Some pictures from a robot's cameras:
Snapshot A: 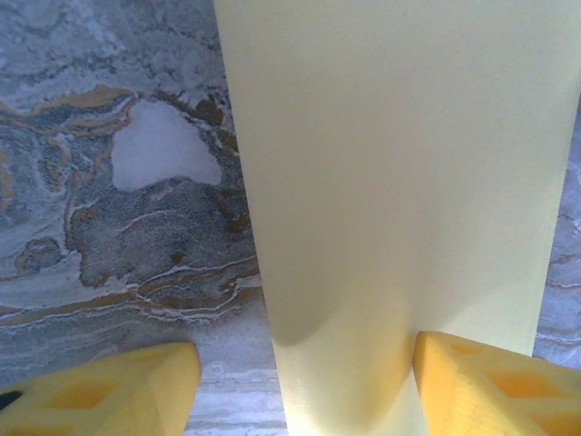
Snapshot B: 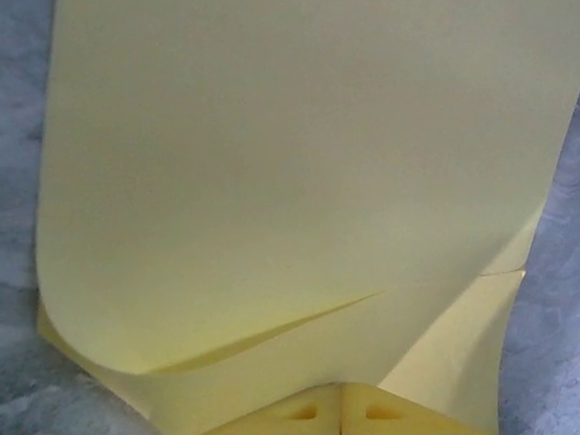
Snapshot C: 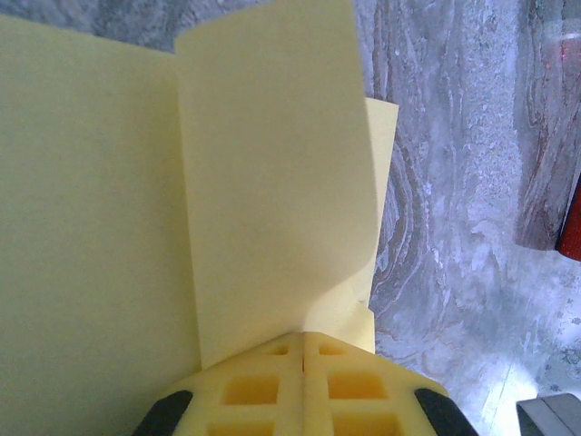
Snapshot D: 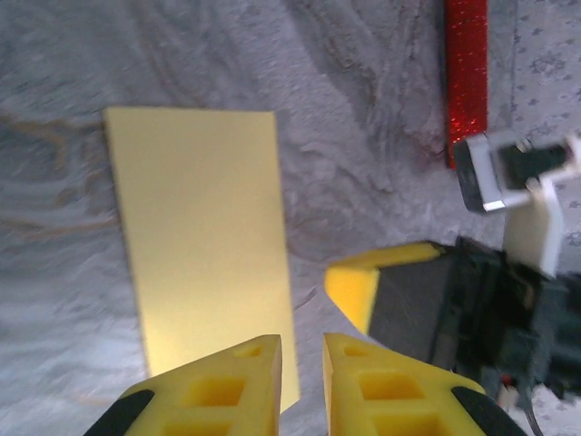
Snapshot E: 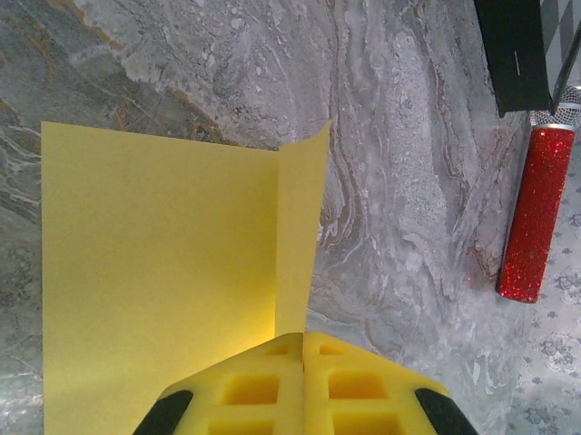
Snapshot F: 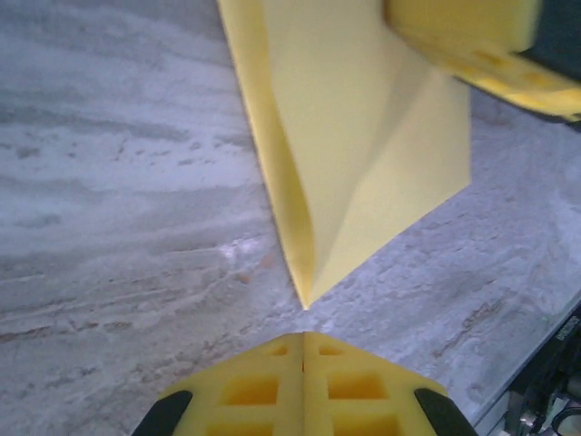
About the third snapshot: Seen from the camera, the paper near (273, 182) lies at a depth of 3 in.
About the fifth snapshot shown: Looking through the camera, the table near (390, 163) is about 8 in away.
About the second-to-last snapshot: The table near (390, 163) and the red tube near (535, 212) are 10 in apart.
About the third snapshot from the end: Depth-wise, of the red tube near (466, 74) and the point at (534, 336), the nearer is the point at (534, 336).
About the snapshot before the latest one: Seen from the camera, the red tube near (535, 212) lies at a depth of 15 in.
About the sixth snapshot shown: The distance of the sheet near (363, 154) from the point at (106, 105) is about 3 in.
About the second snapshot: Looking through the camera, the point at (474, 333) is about 5 in away.
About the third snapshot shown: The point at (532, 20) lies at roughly 6 in from the camera.
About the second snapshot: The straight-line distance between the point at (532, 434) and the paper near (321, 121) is 5 in.
